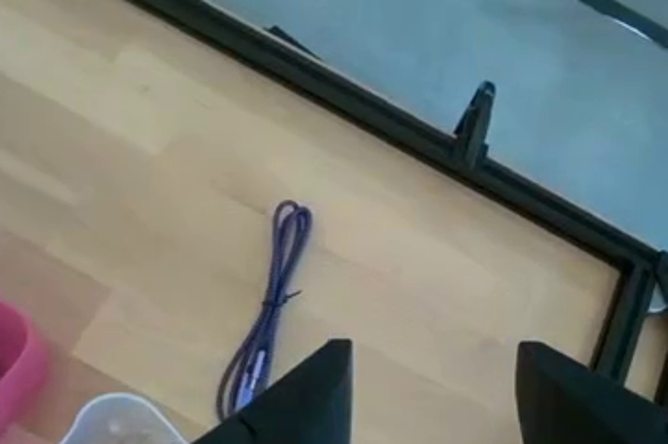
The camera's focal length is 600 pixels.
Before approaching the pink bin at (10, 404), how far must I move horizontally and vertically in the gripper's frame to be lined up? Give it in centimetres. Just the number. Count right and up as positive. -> [-21.7, -13.3]
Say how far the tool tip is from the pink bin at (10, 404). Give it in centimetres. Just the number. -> 31.4
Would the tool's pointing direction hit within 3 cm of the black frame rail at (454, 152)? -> no
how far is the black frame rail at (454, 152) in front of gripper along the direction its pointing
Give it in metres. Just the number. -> 0.352
